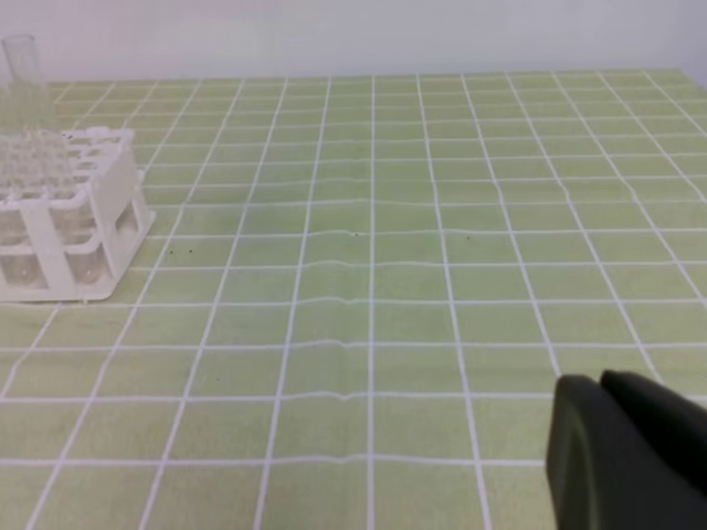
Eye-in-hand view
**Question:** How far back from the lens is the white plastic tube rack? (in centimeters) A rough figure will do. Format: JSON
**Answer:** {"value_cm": 40}

